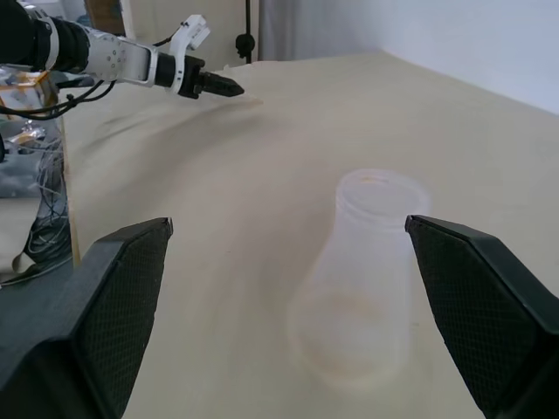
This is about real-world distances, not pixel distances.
Pixel (448, 290) and pixel (113, 51) sit about 17.9 in from each other.
Pixel (17, 14) and pixel (271, 251) sit about 12.5 in from each other.
Pixel (414, 240) and pixel (121, 113) sit about 19.3 in from each other.
Between pixel (121, 113) and pixel (414, 240), the nearer to the camera turns out to be pixel (414, 240).
Pixel (113, 51) sits 16.1 in from the camera.
The scene depth at pixel (271, 251) is 11.4 in.
The z-distance from the camera to pixel (17, 14) is 12.3 in.
Measured from the camera, pixel (239, 275) is 10.6 in away.
